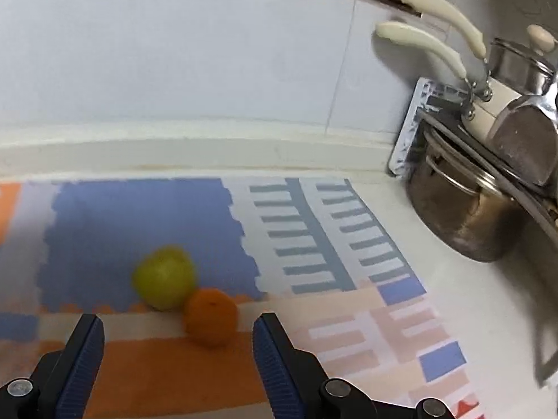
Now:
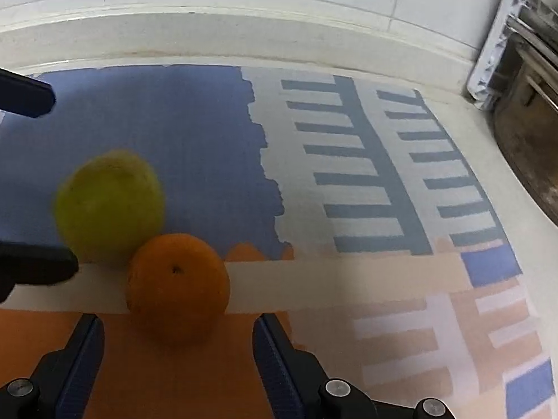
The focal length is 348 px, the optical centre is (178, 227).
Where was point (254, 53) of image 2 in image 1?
[228, 165]
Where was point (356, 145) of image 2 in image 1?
[302, 227]
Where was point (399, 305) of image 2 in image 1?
[336, 319]
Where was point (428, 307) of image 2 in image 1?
[355, 319]
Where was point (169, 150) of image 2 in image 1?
[185, 241]
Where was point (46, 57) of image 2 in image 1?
[79, 167]
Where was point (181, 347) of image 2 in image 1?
[214, 351]
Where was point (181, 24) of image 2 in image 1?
[178, 146]
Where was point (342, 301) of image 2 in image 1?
[299, 320]
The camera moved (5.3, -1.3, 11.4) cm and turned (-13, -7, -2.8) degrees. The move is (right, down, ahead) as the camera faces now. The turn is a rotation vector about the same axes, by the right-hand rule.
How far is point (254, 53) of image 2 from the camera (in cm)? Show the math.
Match in image 1: (228, 165)
Lens distortion: too large to triangulate
Depth by eye ≈ 27.7 cm
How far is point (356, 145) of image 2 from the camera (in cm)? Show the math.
Match in image 1: (302, 227)
Lens distortion: too large to triangulate
Depth by eye ≈ 21.2 cm
